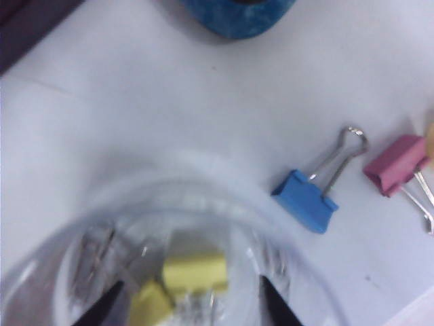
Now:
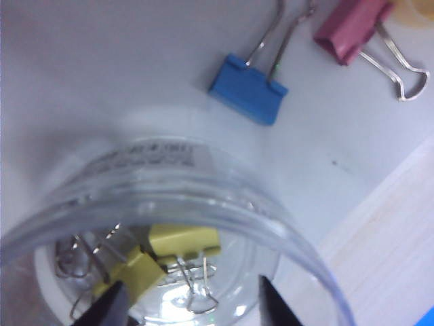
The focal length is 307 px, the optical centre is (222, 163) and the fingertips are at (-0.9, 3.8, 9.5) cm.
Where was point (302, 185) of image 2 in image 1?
[337, 293]
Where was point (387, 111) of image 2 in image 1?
[417, 243]
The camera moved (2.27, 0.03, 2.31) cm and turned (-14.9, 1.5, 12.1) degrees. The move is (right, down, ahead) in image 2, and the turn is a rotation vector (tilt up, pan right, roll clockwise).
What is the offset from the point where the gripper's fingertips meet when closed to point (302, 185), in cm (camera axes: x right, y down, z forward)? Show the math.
Same point in image 1: (337, 293)
Lens distortion: small
Without the rotation = (337, 293) rotated by (14.9, -1.5, -12.1) degrees = (336, 183)
Parallax in x = 336 - 302 = 34 px
Pixels from centre = 336 - 222 = 114 px
Depth = (focal length * move right - pixels from centre * move ahead) / parallax = (307 * 2.27 - 114 * 2.31) / 34 = (696.89 - 263.34) / 34 = 433.55 / 34 = 12.8 cm
Right of the camera = (x - centre x) * depth / focal length = (302 - 222) * 12.8 / 307 = 3.3 cm
Down from the camera = (y - centre y) * depth / focal length = (185 - 163) * 12.8 / 307 = 0.9 cm
From the fingertips = (right, down, depth) - fingertips = (3.3, 0.9, 12.8) - (-0.9, 3.8, 9.5) = (4.2, -2.9, 3.3) cm
Between the fingers? no
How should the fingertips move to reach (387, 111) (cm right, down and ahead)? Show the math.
Same point in image 1: (417, 243)
Lens distortion: small
Without the rotation = (417, 243) rotated by (14.9, -1.5, -12.1) degrees = (407, 121)
Parallax in x = 407 - 387 = 20 px
Pixels from centre = 407 - 222 = 185 px
Depth = (focal length * move right - pixels from centre * move ahead) / parallax = (307 * 2.27 - 185 * 2.31) / 20 = (696.89 - 427.35) / 20 = 269.54 / 20 = 13.5 cm
Right of the camera = (x - centre x) * depth / focal length = (387 - 222) * 13.5 / 307 = 7.3 cm
Down from the camera = (y - centre y) * depth / focal length = (111 - 163) * 13.5 / 307 = -2.3 cm
From the fingertips = (right, down, depth) - fingertips = (7.3, -2.3, 13.5) - (-0.9, 3.8, 9.5) = (8.2, -6.1, 4.0) cm
Between the fingers? no
